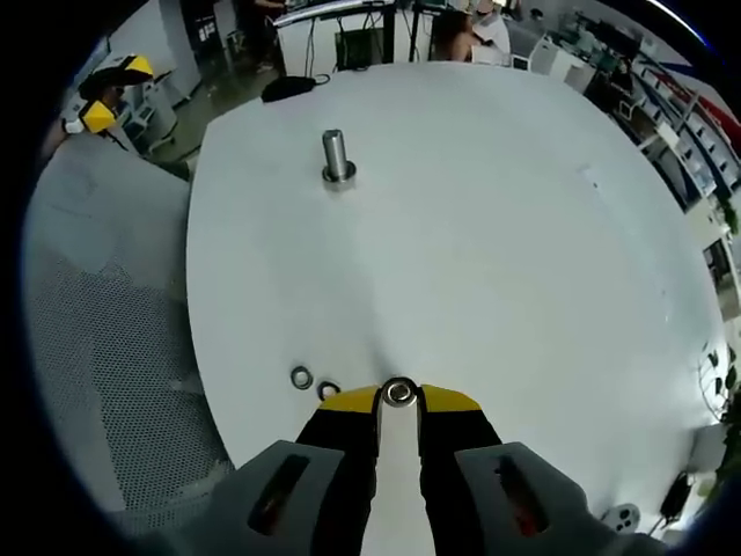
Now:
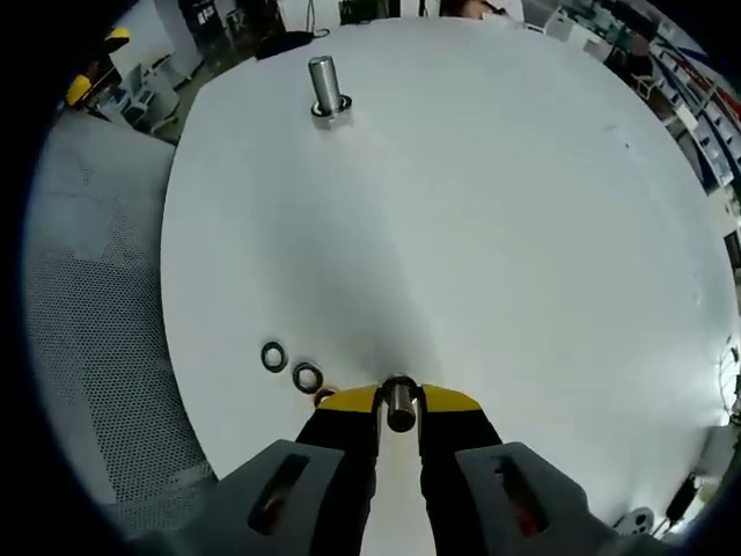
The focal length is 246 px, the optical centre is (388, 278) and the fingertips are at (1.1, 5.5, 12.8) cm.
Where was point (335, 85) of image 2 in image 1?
[343, 154]
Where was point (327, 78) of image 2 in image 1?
[337, 151]
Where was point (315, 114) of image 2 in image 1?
[325, 178]
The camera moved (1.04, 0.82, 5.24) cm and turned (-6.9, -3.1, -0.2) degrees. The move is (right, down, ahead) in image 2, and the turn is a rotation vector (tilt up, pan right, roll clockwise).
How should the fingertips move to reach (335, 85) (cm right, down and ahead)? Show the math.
Same point in image 1: (343, 154)
Lens distortion: too large to triangulate
Depth by eye ≈ 14.3 cm
Right of the camera ≈ -4.2 cm
Down from the camera ≈ -15.0 cm
Offset = (right, down, depth) − fingertips = (-4.2, -15.0, 14.3) − (1.1, 5.5, 12.8) = (-5.3, -20.5, 1.5) cm
Would the fingertips close on that exact spot? no
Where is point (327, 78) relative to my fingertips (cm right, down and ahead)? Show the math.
Same point in image 1: (337, 151)
Lens distortion: too large to triangulate
Depth by eye ≈ 13.3 cm
Right of the camera ≈ -4.6 cm
Down from the camera ≈ -15.0 cm
Offset = (right, down, depth) − fingertips = (-4.6, -15.0, 13.3) − (1.1, 5.5, 12.8) = (-5.7, -20.5, 0.5) cm
Would the fingertips close on that exact spot? no
